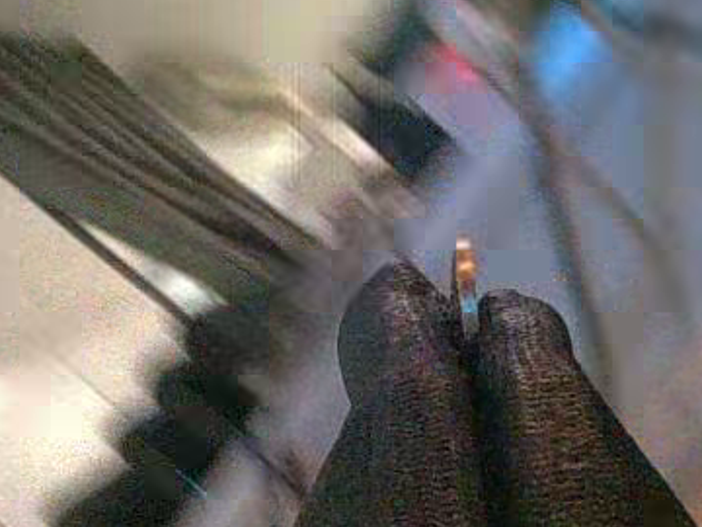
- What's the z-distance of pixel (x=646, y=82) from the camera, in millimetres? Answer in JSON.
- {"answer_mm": 439}
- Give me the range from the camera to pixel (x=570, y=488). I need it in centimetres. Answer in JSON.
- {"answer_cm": 6}
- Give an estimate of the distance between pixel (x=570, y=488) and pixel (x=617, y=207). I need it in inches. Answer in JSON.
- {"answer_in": 16}
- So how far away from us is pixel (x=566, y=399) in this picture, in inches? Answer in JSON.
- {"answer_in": 3}
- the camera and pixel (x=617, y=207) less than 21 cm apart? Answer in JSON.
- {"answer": false}
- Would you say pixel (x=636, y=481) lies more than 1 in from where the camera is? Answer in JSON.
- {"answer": true}
